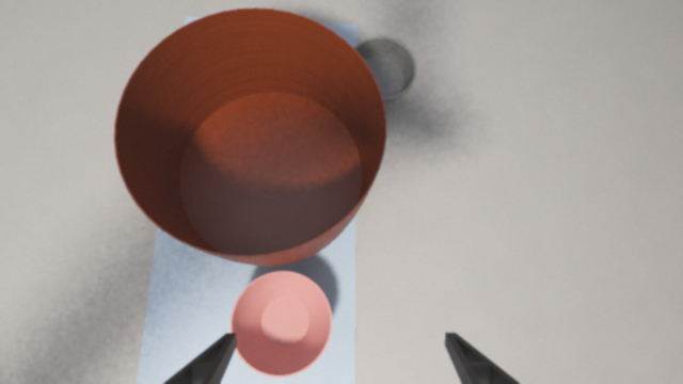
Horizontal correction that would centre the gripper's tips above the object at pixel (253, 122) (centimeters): 16.3
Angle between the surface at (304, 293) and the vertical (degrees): 28
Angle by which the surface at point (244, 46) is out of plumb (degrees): 1
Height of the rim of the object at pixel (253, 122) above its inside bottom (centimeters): 13.4
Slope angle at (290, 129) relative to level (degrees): 0
